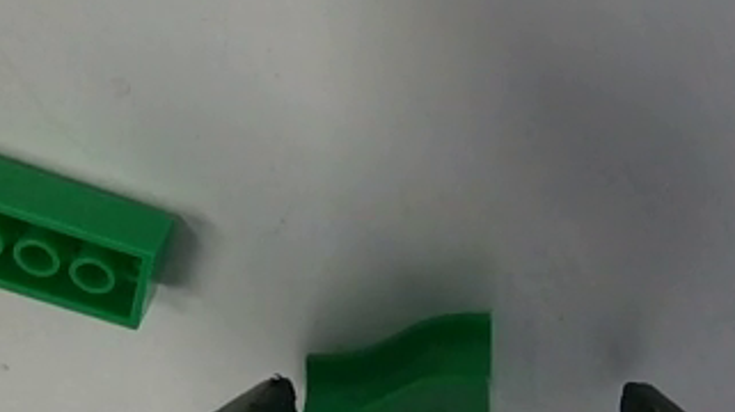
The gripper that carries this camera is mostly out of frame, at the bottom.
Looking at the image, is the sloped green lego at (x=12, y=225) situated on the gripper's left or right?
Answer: Left
